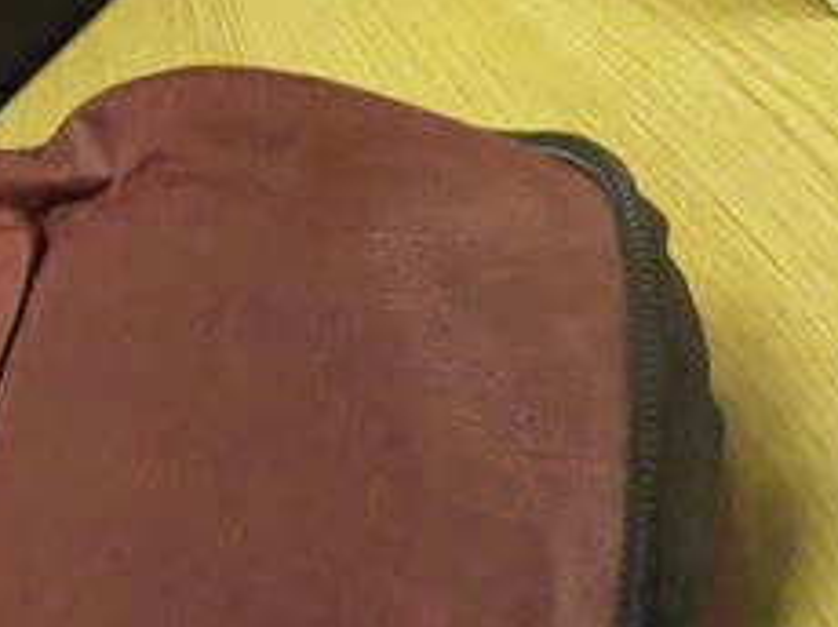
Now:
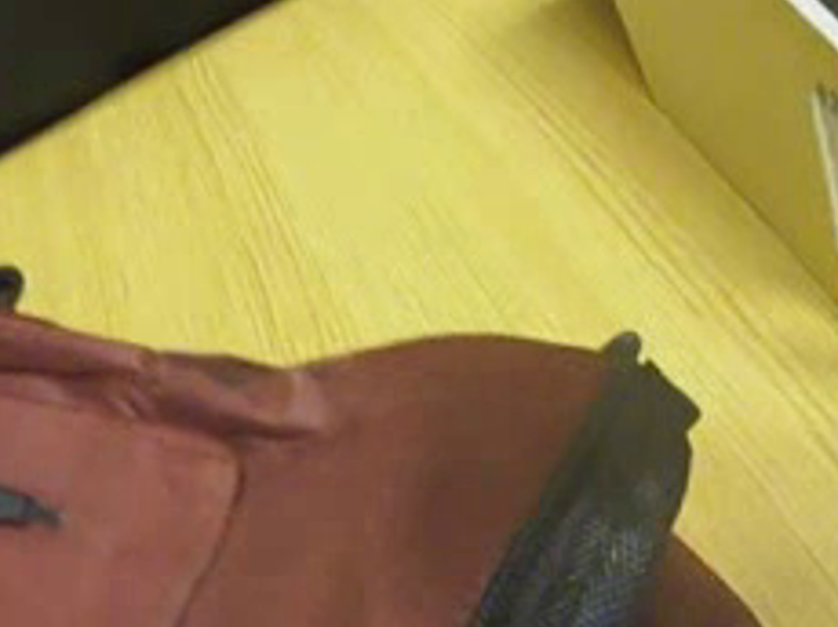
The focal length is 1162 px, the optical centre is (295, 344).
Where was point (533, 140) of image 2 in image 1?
out of view
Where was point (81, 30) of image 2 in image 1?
out of view
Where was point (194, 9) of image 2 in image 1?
out of view
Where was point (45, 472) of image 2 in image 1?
out of view
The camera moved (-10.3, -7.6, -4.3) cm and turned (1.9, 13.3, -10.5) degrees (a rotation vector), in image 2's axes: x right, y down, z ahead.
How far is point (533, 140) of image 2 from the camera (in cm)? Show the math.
Same point in image 1: out of view, so can't triangulate
Depth ≈ 49.8 cm
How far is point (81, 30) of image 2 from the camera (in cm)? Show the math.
Same point in image 1: out of view, so can't triangulate
Depth ≈ 61.5 cm
